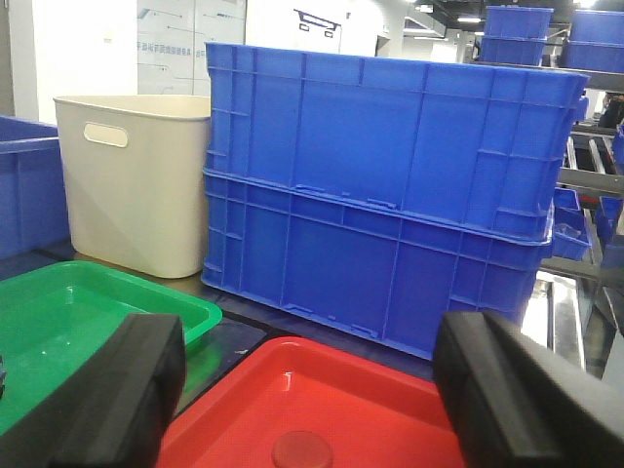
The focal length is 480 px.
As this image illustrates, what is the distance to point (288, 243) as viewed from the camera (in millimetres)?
592

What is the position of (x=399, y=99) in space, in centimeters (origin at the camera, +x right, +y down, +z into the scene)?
(9.2, -12.2, 49.7)

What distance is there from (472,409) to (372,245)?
0.454 m

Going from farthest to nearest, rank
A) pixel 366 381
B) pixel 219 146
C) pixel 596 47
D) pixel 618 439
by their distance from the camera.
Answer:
pixel 596 47 → pixel 219 146 → pixel 366 381 → pixel 618 439

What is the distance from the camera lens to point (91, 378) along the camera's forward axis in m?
0.087

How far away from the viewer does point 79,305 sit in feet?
1.930

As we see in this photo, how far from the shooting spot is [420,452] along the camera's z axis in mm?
411

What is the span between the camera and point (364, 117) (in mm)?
517

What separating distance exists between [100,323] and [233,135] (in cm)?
26.9

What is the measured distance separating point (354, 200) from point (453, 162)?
11.6 centimetres

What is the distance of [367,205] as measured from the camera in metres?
0.533

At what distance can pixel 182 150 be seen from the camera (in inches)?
24.19

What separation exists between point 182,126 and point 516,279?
1.384ft

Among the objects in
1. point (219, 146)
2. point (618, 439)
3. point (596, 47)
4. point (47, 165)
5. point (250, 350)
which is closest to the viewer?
point (618, 439)

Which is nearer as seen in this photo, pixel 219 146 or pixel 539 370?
pixel 539 370

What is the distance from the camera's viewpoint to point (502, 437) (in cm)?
7.8

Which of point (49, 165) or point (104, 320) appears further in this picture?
point (49, 165)

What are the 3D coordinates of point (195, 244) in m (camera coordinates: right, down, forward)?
(-0.160, 0.035, 0.674)

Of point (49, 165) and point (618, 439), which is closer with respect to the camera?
point (618, 439)

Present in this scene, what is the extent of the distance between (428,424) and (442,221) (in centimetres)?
19.5

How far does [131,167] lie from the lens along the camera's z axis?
63.2 centimetres

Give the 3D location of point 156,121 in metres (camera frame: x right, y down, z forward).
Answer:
(-0.190, -0.121, 0.600)
